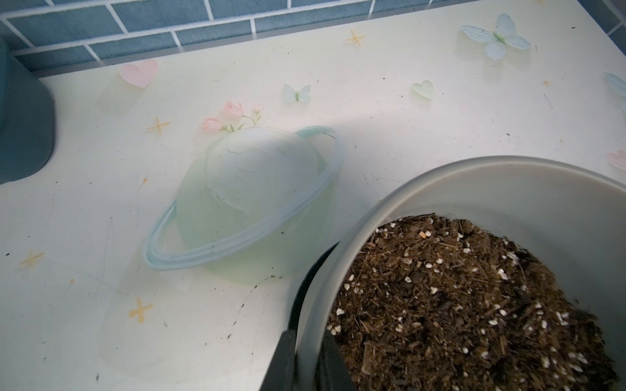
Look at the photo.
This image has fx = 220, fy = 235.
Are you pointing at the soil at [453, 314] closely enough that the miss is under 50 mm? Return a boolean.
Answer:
False
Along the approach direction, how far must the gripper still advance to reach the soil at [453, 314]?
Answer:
Approximately 3 cm.
